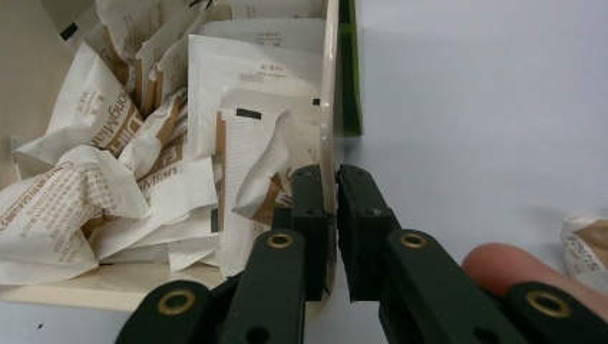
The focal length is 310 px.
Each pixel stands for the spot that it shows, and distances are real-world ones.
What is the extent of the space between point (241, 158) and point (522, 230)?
0.457 feet

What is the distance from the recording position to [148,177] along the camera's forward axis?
12.5 cm

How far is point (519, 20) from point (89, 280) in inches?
11.95

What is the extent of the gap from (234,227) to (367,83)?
0.16 metres

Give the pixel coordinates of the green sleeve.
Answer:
(349,70)

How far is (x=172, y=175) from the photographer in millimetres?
118

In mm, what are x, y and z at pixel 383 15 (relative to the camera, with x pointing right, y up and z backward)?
(68, 133, -262)

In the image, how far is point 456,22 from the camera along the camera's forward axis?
0.24m

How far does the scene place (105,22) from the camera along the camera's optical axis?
134 millimetres

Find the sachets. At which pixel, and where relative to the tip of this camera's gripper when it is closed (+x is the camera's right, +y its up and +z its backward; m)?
(144,165), offset (-0.071, 0.009, -0.009)

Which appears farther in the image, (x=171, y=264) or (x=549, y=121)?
(x=549, y=121)

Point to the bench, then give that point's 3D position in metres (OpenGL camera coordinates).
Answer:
(486,108), at (0.114, 0.039, -0.192)

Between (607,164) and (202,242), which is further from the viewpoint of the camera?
(607,164)

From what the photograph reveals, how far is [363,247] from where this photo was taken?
0.07 meters

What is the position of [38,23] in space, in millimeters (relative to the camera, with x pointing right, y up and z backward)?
(-98, 55, -115)

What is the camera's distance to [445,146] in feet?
0.60

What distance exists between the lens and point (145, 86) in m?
0.15

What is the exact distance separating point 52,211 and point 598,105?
0.27m

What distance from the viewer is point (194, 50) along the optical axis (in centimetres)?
11.1

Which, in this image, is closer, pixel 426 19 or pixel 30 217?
pixel 30 217
